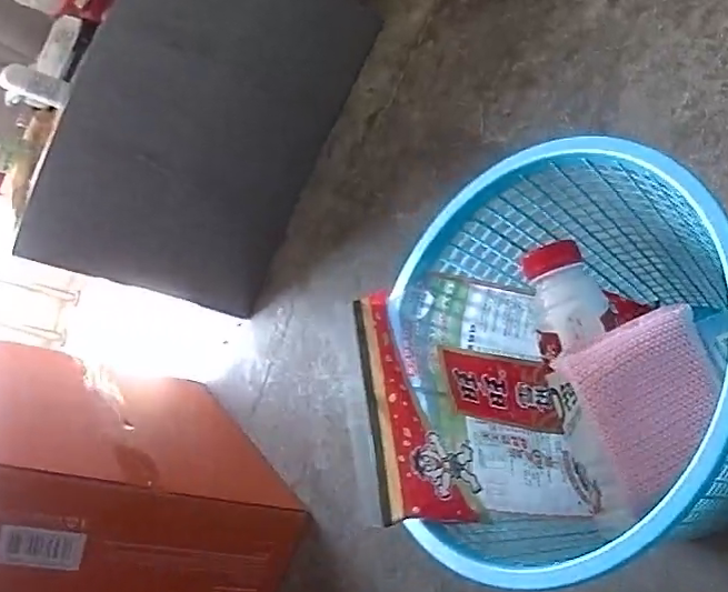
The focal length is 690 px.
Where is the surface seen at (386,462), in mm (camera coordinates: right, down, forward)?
(12, 94, 379)

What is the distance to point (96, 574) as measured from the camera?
2.270 ft

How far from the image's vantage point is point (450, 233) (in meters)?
0.449

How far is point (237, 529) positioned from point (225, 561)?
4.7cm

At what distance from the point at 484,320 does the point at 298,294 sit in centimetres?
56.0

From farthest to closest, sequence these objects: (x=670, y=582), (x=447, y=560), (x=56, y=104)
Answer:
1. (x=56, y=104)
2. (x=670, y=582)
3. (x=447, y=560)

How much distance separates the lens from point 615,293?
1.453 feet

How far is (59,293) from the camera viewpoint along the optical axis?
2.213m

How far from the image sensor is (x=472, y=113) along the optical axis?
0.812 metres

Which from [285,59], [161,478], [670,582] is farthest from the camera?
[285,59]

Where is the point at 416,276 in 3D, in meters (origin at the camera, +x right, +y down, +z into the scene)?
(0.034, -0.014, 0.454)

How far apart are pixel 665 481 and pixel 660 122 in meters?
0.382

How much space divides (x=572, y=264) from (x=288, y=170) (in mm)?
712

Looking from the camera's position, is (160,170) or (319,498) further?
(160,170)

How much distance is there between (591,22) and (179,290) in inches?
27.45

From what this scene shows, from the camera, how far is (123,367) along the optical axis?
109.1cm

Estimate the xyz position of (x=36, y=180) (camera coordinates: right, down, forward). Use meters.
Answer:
(-0.454, -0.185, 0.878)

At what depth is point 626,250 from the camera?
17.29 inches

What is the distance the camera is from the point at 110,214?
3.115 ft

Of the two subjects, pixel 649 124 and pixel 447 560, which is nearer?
pixel 447 560

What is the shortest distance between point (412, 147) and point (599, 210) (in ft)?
1.671

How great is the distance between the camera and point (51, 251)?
918mm

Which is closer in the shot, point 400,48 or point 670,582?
point 670,582
